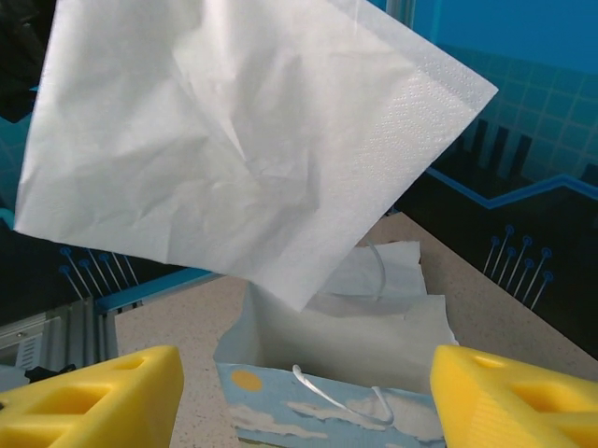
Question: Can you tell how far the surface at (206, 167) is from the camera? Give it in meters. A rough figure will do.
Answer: About 0.22 m

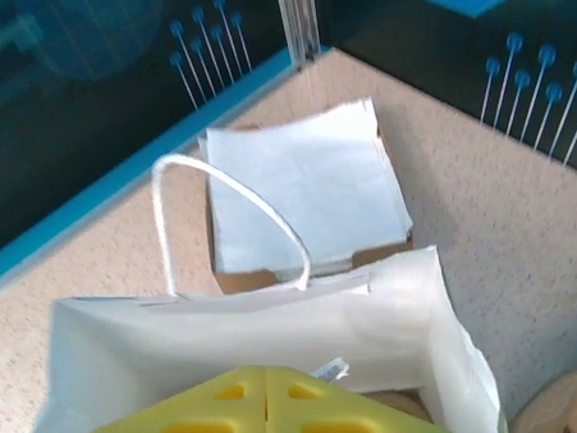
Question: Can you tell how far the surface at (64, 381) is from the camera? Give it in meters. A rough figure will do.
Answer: About 0.25 m

